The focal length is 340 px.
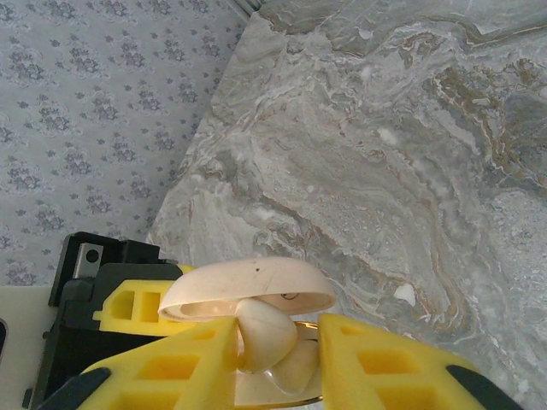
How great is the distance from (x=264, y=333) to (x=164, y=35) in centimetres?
70.4

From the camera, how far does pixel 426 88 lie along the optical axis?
0.373 meters

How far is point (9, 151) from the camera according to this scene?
21.39 inches

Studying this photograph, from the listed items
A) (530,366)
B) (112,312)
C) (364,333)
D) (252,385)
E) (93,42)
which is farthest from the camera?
(93,42)

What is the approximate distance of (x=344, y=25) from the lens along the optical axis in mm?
502

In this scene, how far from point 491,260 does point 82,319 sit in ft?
0.975

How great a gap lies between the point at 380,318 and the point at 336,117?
0.261m

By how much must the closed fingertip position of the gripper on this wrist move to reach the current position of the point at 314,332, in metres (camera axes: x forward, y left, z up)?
(0.007, -0.011, -0.003)

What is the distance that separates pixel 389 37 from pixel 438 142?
182 millimetres

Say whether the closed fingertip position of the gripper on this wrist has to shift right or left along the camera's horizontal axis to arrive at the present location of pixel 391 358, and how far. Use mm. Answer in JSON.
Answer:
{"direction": "right", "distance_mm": 24}

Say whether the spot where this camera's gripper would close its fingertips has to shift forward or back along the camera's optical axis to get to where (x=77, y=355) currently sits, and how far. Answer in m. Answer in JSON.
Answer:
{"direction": "forward", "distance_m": 0.062}

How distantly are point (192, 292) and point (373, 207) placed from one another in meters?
0.302

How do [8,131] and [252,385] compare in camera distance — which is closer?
[252,385]

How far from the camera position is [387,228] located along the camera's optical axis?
1.140ft

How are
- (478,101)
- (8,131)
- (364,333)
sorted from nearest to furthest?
1. (364,333)
2. (478,101)
3. (8,131)

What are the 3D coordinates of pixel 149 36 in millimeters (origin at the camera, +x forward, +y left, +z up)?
(633, 240, 322)

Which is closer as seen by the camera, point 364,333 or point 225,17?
point 364,333

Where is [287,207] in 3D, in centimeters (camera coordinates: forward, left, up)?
(45.1, -1.7, -0.5)

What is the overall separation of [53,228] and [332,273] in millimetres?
532

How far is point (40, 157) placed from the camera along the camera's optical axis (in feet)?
1.878

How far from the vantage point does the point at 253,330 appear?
8.8 centimetres

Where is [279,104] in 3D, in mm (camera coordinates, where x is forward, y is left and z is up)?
(538, -8, 161)

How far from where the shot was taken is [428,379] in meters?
0.059

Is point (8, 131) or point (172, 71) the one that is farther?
point (172, 71)

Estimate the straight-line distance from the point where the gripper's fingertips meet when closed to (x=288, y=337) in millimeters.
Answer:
4

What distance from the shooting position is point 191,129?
28.95 inches

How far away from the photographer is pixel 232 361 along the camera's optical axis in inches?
3.32
